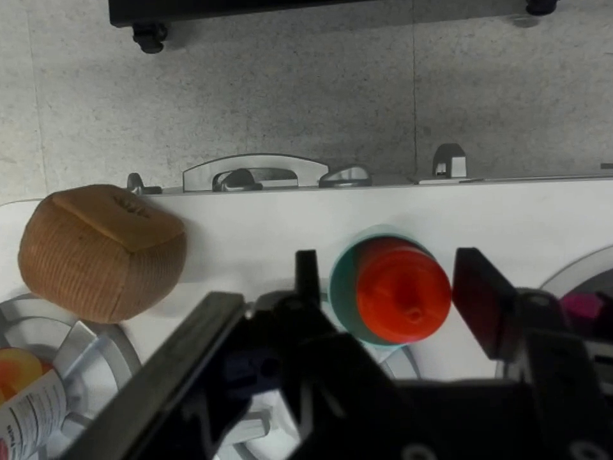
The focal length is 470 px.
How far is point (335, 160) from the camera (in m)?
0.723
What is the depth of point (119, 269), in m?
0.216
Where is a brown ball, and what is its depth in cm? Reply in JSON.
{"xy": [103, 253], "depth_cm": 21.5}
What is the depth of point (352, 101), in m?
0.704
